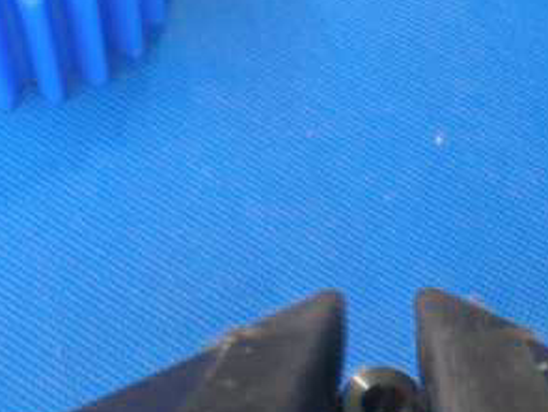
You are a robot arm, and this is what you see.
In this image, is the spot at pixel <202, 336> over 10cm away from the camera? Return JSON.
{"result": true}
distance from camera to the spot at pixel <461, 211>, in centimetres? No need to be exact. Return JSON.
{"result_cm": 23}
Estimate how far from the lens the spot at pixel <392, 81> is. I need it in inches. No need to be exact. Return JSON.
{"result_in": 10}
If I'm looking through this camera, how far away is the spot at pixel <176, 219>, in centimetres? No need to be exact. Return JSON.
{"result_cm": 23}
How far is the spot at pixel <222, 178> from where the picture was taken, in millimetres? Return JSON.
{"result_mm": 235}
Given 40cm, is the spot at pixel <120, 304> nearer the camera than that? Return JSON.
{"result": true}
